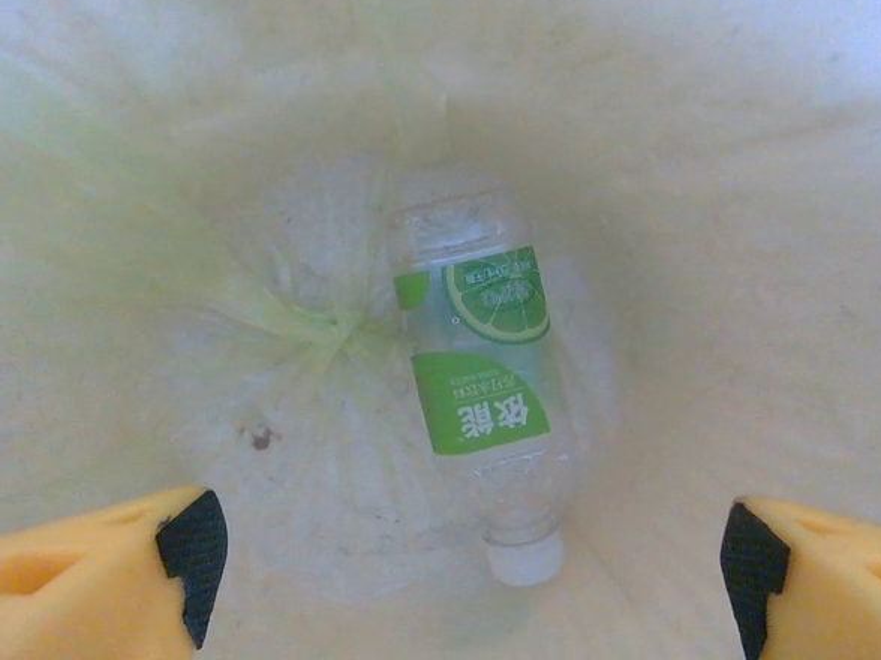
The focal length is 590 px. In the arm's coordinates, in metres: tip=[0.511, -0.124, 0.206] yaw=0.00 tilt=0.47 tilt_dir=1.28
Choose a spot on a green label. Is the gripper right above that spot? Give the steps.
Green label: at (481, 406)
Going straight down, the gripper lands at: (423, 391)
Error right in the image ≈ 0.021 m
Error up in the image ≈ -0.004 m
Image right, in the arm's axes = (cos(yaw), sin(yaw)) = (cos(0.00), sin(0.00)) = (1.000, 0.000)
Image up, in the arm's axes = (-sin(yaw), cos(yaw)) = (0.000, 1.000)
Move = error right × image right + error up × image up = 0.021 × (1.000, 0.000) + (-0.004) × (0.000, 1.000) = (0.021, -0.004) m
New position = tip + move = (0.511, -0.124) + (0.021, -0.004) = (0.532, -0.128) m
Length of the move = √(0.021² + (-0.004)²) = 0.021 m
Lined up (within 0.02 m)? 0.021 ≥ 0.02, so no
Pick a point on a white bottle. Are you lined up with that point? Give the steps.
White bottle: at (471, 297)
Going straight down, the gripper lands at: (423, 391)
Error right in the image ≈ 0.016 m
Error up in the image ≈ 0.037 m
Image right, in the arm's axes = (cos(yaw), sin(yaw)) = (cos(0.00), sin(0.00)) = (1.000, 0.000)
Image up, in the arm's axes = (-sin(yaw), cos(yaw)) = (0.000, 1.000)
Move = error right × image right + error up × image up = 0.016 × (1.000, 0.000) + 0.037 × (0.000, 1.000) = (0.016, 0.037) m
New position = tip + move = (0.511, -0.124) + (0.016, 0.037) = (0.527, -0.087) m
Length of the move = √(0.016² + 0.037²) = 0.040 m
Lined up (within 0.02 m)? 0.040 ≥ 0.02, so no
